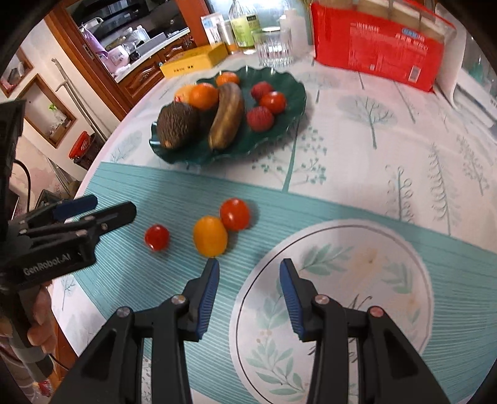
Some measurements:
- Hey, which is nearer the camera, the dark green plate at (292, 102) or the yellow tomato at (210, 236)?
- The yellow tomato
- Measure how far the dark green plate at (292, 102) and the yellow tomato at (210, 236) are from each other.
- 20.1 cm
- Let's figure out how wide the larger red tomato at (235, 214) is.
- 2.7 cm
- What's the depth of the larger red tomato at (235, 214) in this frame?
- 16.7 cm
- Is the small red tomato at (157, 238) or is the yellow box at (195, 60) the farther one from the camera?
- The yellow box
